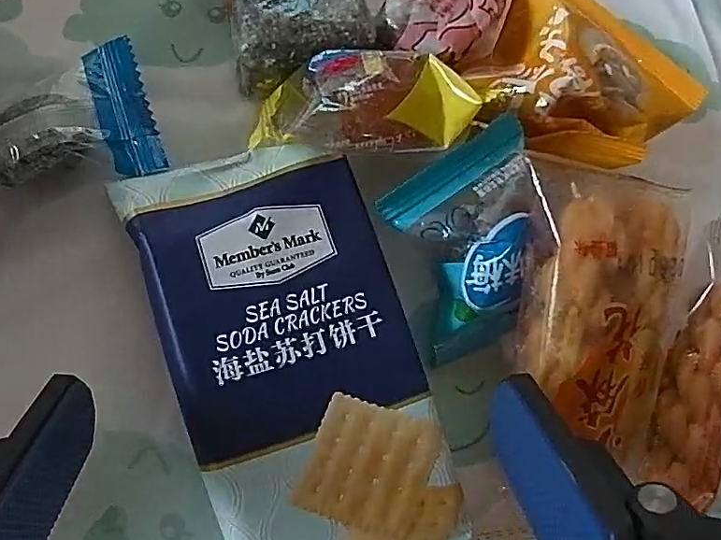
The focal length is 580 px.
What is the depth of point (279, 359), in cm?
12.2
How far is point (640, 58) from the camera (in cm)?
14.2
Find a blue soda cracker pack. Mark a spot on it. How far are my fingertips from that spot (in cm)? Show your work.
Where the fingertips would meet: at (293, 377), depth ≈ 13.1 cm
Blue soda cracker pack: at (300, 386), depth ≈ 12.1 cm
Ahead = object depth − fingertip depth = 12.1 − 13.1 = -1.0 cm
Right of the fingertips ≈ 0.1 cm
Down from the fingertips ≈ -0.1 cm
Total distance = √(ahead² + right² + down²) = √((-1.0)² + 0.1² + (-0.1)²) = 1.0 cm
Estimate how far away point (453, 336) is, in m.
0.14
